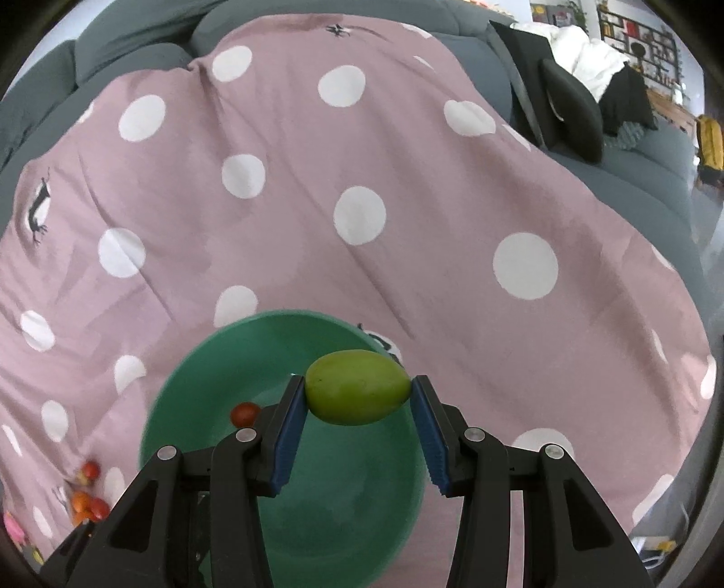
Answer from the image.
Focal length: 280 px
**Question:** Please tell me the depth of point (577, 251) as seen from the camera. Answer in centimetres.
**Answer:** It's about 20.0 centimetres away.

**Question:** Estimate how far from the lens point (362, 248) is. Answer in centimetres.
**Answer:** 30.3 centimetres from the camera.

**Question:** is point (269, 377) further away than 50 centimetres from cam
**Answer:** No.

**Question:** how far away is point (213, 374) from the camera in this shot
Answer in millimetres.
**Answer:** Close to 205 millimetres.

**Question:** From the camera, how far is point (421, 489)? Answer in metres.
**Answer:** Looks like 0.105 metres.

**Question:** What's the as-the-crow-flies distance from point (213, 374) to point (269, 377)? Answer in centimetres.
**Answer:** Looks like 5.0 centimetres.

